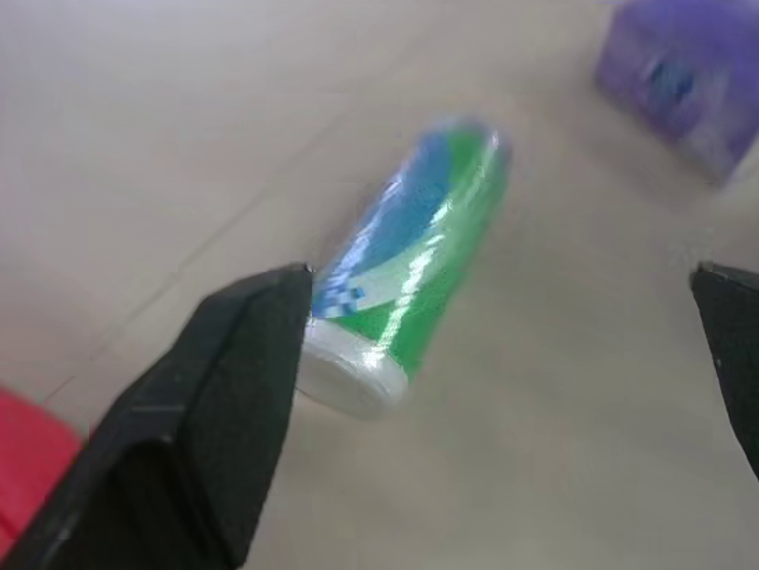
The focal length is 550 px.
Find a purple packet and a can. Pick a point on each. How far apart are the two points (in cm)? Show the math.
Purple packet: at (710, 63), depth ≈ 27.4 cm
Can: at (412, 262), depth ≈ 21.2 cm
Offset in the image plane ≈ 17.7 cm
Depth offset = 27.4 − 21.2 = 6.2 cm
Straight-line distance = √(offset in the image plane² + depth offset²) = √(17.7² + 6.2²) = 18.8 cm
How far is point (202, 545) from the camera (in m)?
0.07
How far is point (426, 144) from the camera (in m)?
0.25
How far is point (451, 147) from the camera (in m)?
0.25
